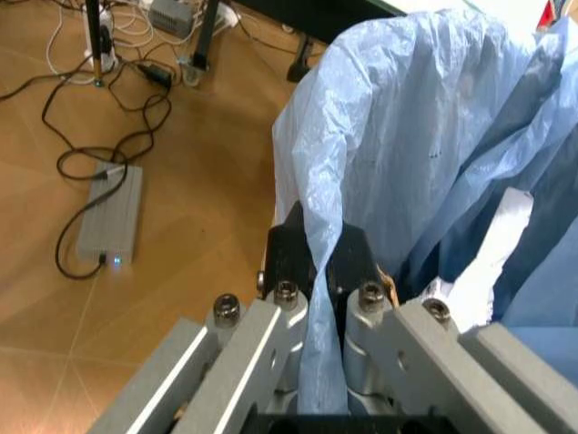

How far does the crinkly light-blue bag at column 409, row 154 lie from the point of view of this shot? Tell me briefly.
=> Approximately 0.159 m.
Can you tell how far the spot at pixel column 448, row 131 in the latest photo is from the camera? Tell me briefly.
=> Roughly 0.152 m.
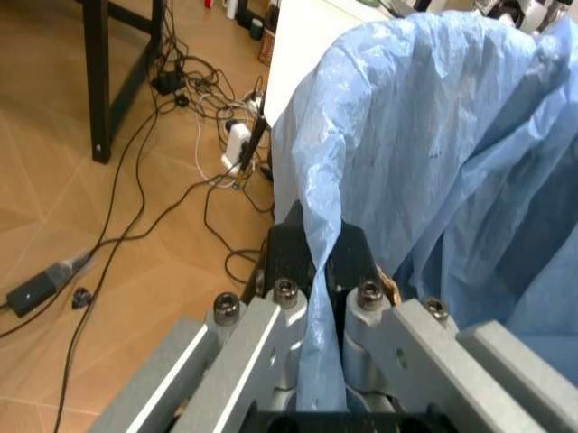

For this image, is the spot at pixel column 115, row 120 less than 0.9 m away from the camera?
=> No.
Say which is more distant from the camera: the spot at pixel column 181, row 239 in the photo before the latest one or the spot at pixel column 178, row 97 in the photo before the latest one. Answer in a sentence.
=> That would be the spot at pixel column 178, row 97 in the photo before the latest one.
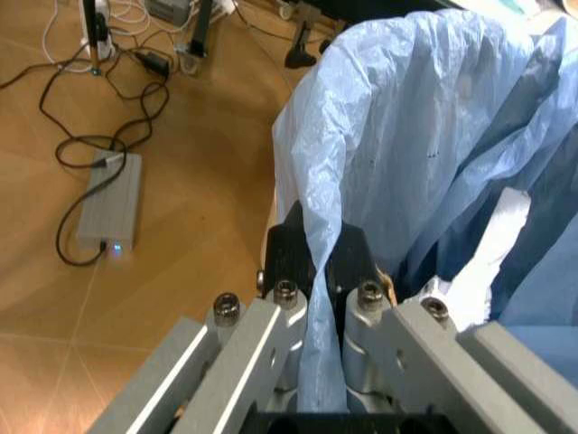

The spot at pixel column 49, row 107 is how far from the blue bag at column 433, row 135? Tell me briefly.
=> ~1.243 m
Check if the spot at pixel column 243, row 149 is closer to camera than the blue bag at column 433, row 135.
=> No.
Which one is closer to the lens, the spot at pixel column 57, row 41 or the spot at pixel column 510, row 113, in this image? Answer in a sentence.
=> The nearer one is the spot at pixel column 510, row 113.
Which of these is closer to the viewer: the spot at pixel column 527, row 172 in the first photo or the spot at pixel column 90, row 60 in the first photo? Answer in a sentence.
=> That would be the spot at pixel column 527, row 172 in the first photo.
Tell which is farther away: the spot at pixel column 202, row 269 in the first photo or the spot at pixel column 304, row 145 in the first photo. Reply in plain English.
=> The spot at pixel column 202, row 269 in the first photo, by depth.
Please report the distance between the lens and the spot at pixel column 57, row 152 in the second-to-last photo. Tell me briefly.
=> Looks like 1.071 m.
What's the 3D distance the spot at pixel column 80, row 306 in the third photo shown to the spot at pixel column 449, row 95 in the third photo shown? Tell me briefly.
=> Close to 0.887 m.
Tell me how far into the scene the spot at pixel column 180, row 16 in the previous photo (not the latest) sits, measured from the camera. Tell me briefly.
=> Roughly 1.948 m.
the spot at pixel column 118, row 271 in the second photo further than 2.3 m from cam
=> No.
